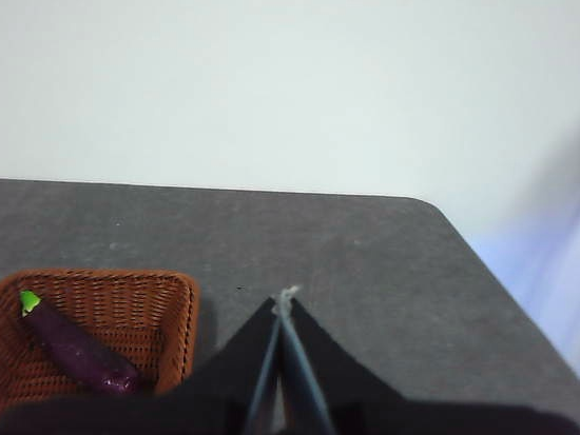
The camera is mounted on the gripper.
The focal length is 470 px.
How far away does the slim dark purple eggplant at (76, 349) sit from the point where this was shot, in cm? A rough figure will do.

42 cm

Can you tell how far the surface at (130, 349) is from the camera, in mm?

481 mm

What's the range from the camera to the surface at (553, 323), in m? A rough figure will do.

1.09 m

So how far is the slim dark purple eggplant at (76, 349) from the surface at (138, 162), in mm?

428 mm

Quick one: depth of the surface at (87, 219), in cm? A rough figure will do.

69 cm

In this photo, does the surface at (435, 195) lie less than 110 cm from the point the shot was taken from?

Yes

